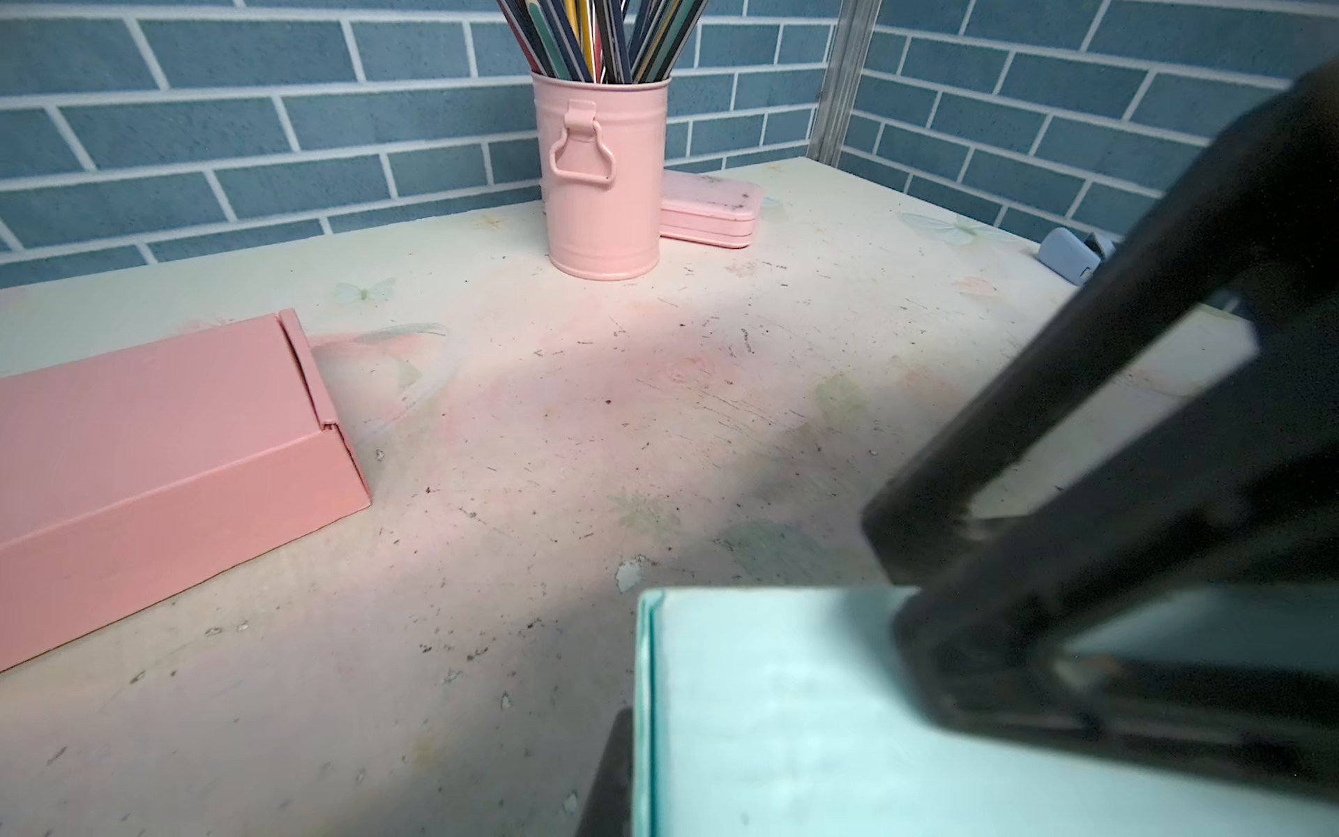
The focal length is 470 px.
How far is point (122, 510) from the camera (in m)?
0.153
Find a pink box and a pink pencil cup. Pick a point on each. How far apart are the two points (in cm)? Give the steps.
Pink box: pixel (178, 457), depth ~ 16.7 cm
Pink pencil cup: pixel (602, 123), depth ~ 30.0 cm
Gap in the image plane ~ 24.1 cm
Depth gap = 30.0 - 16.7 = 13.3 cm
Total distance = sqrt(gap in the image plane**2 + depth gap**2) = sqrt(24.1**2 + 13.3**2) = 27.5 cm
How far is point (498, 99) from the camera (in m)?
0.441
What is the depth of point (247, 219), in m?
0.393
